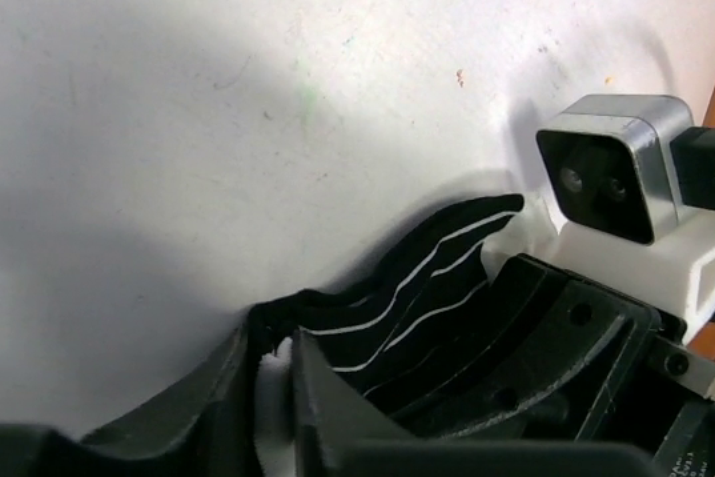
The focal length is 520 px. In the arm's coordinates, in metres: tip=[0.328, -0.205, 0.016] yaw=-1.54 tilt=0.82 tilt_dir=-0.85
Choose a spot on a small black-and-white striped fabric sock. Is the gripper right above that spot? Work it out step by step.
Small black-and-white striped fabric sock: at (380, 331)
Where the gripper would land: (270, 339)
Error right in the picture ≈ 0.040 m
Error up in the picture ≈ -0.007 m
Picture right, in the arm's axes = (cos(yaw), sin(yaw)) = (cos(-1.54), sin(-1.54)) = (0.031, -1.000)
Picture up, in the arm's axes = (-sin(yaw), cos(yaw)) = (1.000, 0.031)
Move = error right × picture right + error up × picture up = 0.040 × (0.031, -1.000) + (-0.007) × (1.000, 0.031) = (-0.006, -0.040) m
Goal = tip + move = (0.328, -0.205) + (-0.006, -0.040) = (0.322, -0.245) m
Distance to move = √((-0.006)² + (-0.040)²) = 0.040 m
Lined up (within 0.02 m)? 0.040 ≥ 0.02, so no
